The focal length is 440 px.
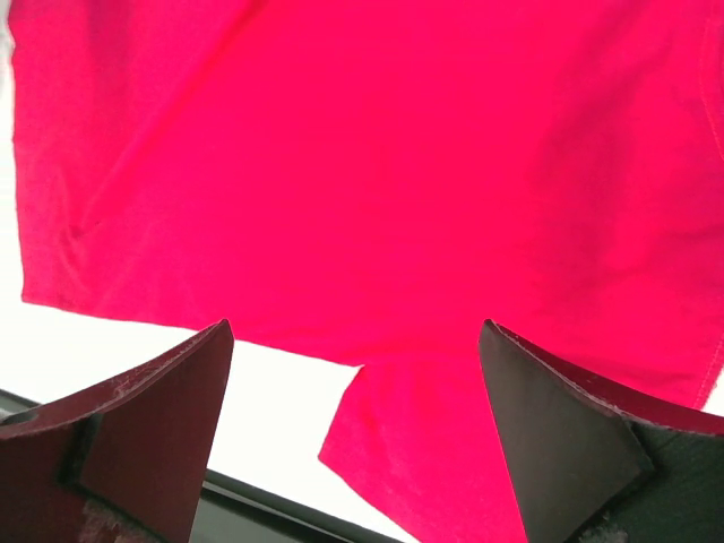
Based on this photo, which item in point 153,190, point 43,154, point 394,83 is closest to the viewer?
point 394,83

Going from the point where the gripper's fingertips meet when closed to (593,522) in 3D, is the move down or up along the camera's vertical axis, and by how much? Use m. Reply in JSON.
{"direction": "down", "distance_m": 0.024}

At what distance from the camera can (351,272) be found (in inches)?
12.43

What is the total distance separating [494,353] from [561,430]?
0.151 ft

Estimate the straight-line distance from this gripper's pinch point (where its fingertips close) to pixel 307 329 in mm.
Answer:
195

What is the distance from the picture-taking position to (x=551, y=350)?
10.38 inches

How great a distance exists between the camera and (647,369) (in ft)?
0.794

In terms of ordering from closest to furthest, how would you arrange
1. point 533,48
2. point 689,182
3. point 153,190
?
point 689,182 → point 533,48 → point 153,190

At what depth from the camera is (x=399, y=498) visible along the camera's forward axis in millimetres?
320

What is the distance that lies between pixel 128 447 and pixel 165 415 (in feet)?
0.053

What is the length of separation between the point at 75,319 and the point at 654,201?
1.723 ft

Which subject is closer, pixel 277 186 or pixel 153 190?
pixel 277 186

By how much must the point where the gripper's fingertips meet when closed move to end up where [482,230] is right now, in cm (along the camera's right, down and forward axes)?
(7.7, -4.7, 12.3)

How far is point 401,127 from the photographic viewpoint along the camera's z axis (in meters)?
0.285

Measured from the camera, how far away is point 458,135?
0.271 metres

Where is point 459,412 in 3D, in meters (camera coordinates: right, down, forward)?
(0.066, 0.093, 0.293)

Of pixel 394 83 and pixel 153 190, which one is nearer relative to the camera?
pixel 394 83

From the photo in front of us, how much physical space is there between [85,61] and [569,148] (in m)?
0.429

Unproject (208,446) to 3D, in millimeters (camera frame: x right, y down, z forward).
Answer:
(-44, 51, 129)

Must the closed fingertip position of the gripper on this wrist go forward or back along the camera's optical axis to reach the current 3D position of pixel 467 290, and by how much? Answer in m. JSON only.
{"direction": "forward", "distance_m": 0.131}

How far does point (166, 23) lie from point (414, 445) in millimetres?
385

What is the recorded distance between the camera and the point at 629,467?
68mm

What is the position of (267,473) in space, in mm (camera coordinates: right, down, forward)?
(-79, 172, 377)

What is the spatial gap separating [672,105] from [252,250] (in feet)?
0.934

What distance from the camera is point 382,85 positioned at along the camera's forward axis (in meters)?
0.287

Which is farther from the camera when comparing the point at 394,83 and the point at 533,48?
the point at 394,83

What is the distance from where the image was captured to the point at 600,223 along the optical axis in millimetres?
244
